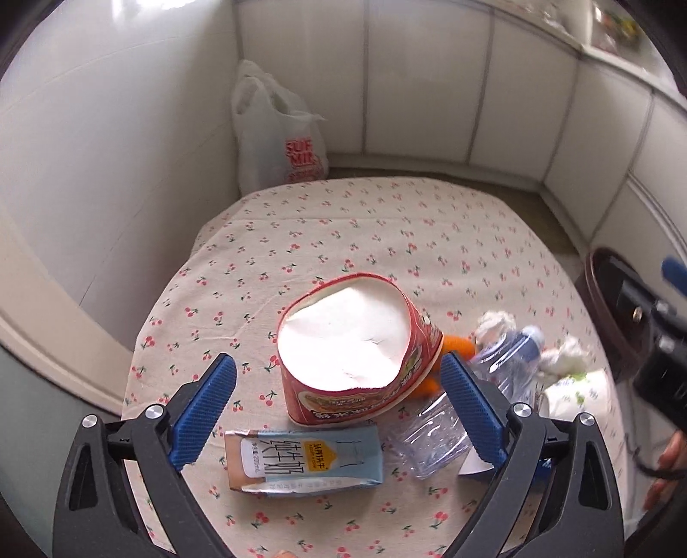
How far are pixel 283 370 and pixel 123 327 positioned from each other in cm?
36.3

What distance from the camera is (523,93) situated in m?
0.563

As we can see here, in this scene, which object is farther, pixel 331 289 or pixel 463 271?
pixel 463 271

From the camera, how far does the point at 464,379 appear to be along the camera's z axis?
0.285 feet

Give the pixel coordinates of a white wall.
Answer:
(86, 172)

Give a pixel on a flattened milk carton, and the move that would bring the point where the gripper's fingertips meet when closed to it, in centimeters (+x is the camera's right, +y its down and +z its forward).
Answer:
(305, 462), offset (-2.4, 9.7, 3.3)

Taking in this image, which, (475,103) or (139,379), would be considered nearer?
(139,379)

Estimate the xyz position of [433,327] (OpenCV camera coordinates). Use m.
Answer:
(0.068, 0.031, 0.181)

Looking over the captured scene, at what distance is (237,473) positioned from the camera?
150 mm

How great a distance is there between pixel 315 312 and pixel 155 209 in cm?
43.0

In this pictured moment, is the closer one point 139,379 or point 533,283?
point 139,379

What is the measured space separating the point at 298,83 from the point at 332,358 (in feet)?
2.811

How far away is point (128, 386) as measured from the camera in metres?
0.190

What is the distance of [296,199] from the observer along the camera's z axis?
403 millimetres

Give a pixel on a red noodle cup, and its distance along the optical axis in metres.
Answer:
[357, 356], 0.149 metres

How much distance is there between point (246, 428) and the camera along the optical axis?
0.200 meters

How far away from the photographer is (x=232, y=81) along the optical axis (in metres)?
0.566

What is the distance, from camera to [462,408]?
85mm

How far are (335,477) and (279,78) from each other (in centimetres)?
94.7

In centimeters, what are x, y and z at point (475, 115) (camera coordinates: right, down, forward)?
(47.1, -58.2, 68.7)
